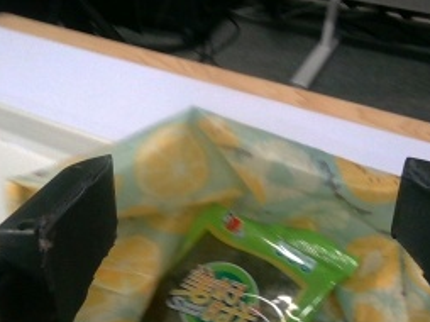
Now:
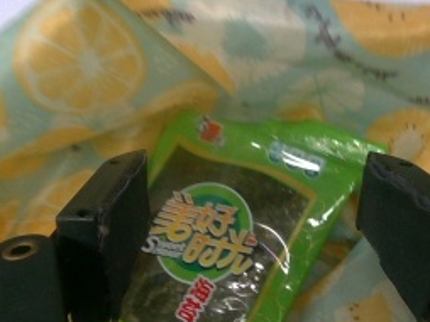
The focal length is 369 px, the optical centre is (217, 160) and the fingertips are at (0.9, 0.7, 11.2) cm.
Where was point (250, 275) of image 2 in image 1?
out of view
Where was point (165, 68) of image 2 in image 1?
[219, 178]
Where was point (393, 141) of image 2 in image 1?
[363, 256]
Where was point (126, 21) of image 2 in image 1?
[204, 146]
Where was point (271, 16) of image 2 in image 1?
[300, 164]
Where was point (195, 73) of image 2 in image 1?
[237, 185]
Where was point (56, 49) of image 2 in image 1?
[161, 157]
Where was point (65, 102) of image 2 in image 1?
[154, 190]
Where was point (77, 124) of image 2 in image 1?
[151, 204]
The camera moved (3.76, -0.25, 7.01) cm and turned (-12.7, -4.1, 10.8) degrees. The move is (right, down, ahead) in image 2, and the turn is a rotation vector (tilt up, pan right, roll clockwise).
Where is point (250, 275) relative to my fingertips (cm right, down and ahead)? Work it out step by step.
Same point in image 1: out of view, so can't triangulate
Depth by eye ≈ 16.4 cm
Right of the camera = (x − centre x) × depth / focal length = (250 − 217) × 16.4 / 369 = 1.5 cm
Down from the camera = (y − centre y) × depth / focal length = (275 − 160) × 16.4 / 369 = 5.1 cm
Offset = (right, down, depth) − fingertips = (1.5, 5.1, 16.4) − (0.9, 0.7, 11.2) = (0.6, 4.4, 5.2) cm
If I closed now, would that point be between the fingertips? no
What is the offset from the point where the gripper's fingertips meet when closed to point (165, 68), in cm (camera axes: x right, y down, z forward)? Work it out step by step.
Same point in image 1: (219, 178)
Lens distortion: small
Without the rotation = (219, 178) rotated by (12.7, 4.1, -10.8) degrees = (241, 93)
Shift in x = 241 − 165 = 76 px
Pixels from centre = 241 − 217 = 24 px
Depth = (focal length × move right − pixels from centre × move ahead) / shift = (369 × 3.76 − 24 × 7.01) / 76 = (1387.44 − 168.24) / 76 = 1219.2 / 76 = 16.0 cm
Right of the camera = (x − centre x) × depth / focal length = (165 − 217) × 16.0 / 369 = -2.3 cm
Down from the camera = (y − centre y) × depth / focal length = (68 − 160) × 16.0 / 369 = -4.0 cm
Offset = (right, down, depth) − fingertips = (-2.3, -4.0, 16.0) − (0.9, 0.7, 11.2) = (-3.2, -4.7, 4.8) cm
If I closed now, would that point be between the fingertips? no
